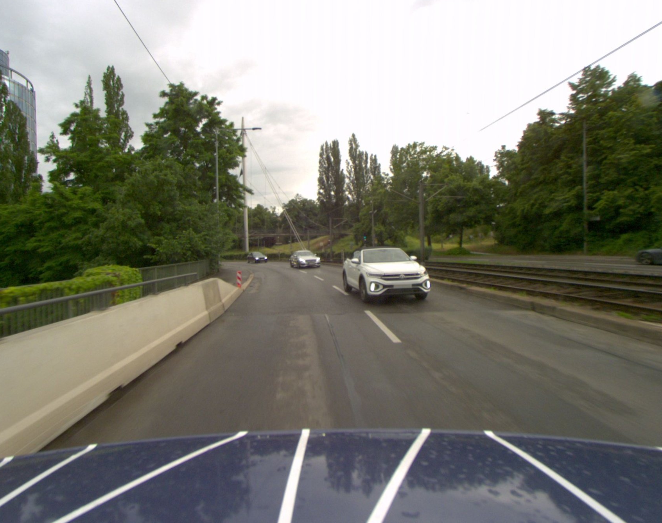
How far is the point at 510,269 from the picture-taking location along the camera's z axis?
20.0 metres

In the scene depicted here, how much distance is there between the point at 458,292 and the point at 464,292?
0.33 meters

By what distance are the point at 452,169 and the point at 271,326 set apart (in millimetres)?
42000

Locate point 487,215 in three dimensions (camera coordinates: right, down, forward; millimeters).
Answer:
(17625, -5240, 41881)

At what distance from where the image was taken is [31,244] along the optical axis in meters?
19.6

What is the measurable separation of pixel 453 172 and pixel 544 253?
1492cm

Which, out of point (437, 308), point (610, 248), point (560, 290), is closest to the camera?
point (437, 308)

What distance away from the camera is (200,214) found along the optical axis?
1948 centimetres

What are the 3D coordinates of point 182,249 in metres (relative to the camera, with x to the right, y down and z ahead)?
(-7.78, -0.61, 17.88)

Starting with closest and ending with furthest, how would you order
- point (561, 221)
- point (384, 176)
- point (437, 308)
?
point (437, 308) → point (561, 221) → point (384, 176)

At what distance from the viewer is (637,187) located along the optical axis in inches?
1023

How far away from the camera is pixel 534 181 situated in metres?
33.3

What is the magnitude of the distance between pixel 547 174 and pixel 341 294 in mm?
30759

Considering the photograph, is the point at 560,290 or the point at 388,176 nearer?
the point at 560,290

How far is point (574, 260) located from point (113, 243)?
96.4 feet

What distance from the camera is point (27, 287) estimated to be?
884 inches

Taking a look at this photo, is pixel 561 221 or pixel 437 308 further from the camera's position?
pixel 561 221

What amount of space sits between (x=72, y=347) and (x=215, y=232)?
17696 mm

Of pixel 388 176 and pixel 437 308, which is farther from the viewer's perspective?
pixel 388 176

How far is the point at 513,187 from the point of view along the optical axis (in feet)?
133

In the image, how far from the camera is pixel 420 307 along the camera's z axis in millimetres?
9708

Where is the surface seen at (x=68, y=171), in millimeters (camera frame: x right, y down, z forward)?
(-18949, -6424, 24025)

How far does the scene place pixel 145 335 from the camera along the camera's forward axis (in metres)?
4.87
